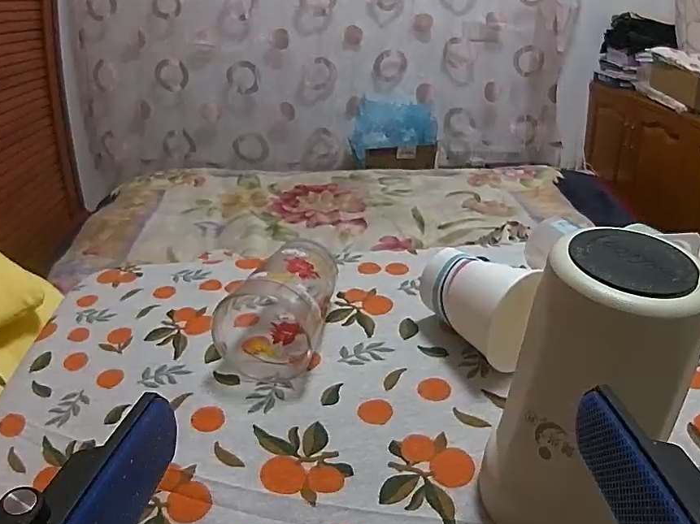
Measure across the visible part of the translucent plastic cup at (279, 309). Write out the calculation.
Real span ≈ 6.2 cm
Endpoints: (227, 295), (323, 321)
Span in the image = √((323 - 227)² + (321 - 295)²) = 99 px
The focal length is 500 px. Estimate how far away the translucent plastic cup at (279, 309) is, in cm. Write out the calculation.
Distance from the camera = focal length × real span / span in the image = 500 × 6.2 / 99 = 31.3 cm
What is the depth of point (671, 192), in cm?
169.6
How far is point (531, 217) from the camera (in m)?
1.27
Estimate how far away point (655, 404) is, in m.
0.16
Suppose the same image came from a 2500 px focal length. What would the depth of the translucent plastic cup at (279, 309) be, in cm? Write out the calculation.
Distance from the camera = focal length × real span / span in the image = 2500 × 6.2 / 99 = 156.6 cm
